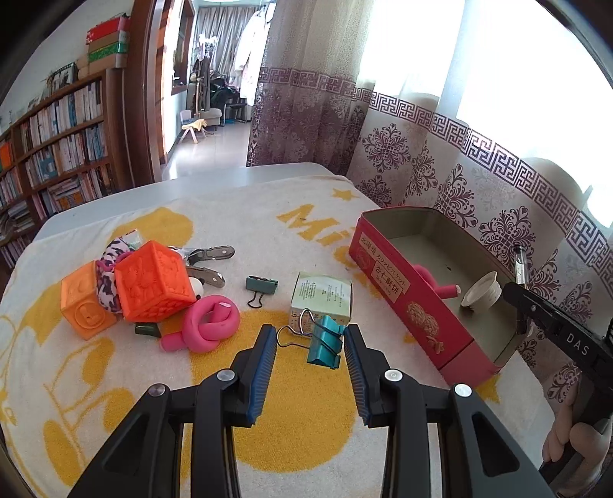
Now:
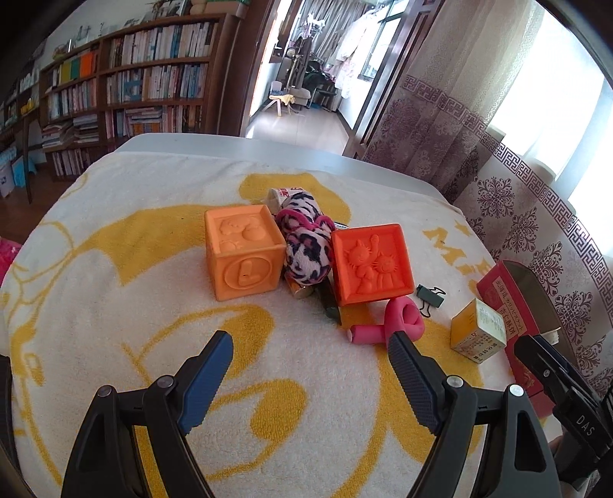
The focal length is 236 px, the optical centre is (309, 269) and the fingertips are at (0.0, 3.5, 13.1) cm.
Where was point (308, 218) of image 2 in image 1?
[108, 262]
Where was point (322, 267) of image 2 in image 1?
[114, 297]
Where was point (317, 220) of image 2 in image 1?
[117, 259]
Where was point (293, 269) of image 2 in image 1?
[101, 304]
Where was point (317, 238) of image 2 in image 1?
[109, 276]
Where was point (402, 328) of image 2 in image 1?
[191, 331]
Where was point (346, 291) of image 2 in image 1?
[126, 312]
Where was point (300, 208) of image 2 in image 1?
[105, 255]
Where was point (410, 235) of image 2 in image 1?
[259, 227]
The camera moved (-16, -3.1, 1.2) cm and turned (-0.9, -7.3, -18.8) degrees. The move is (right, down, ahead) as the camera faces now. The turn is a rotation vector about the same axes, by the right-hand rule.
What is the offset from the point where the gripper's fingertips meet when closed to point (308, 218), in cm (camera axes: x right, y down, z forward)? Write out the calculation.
Match in image 1: (108, 262)
Lens distortion: too large to triangulate
Estimated depth ≈ 18.0 cm
Right of the camera = (x - centre x) · depth / focal length = (308 - 309) · 18.0 / 236 = -0.1 cm
Down from the camera = (y - centre y) · depth / focal length = (218 - 269) · 18.0 / 236 = -3.9 cm
Offset = (right, down, depth) - fingertips = (-0.1, -3.9, 18.0) - (0.0, 3.5, 13.1) = (-0.1, -7.4, 4.9) cm
Is that point where the fingertips would close? no
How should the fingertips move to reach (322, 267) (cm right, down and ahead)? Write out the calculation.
Match in image 1: (114, 297)
Lens distortion: too large to triangulate
Estimated depth ≈ 16.4 cm
Right of the camera = (x - centre x) · depth / focal length = (322 - 309) · 16.4 / 236 = 0.9 cm
Down from the camera = (y - centre y) · depth / focal length = (267 - 269) · 16.4 / 236 = -0.1 cm
Offset = (right, down, depth) - fingertips = (0.9, -0.1, 16.4) - (0.0, 3.5, 13.1) = (0.9, -3.6, 3.3) cm
Is that point where the fingertips would close? no
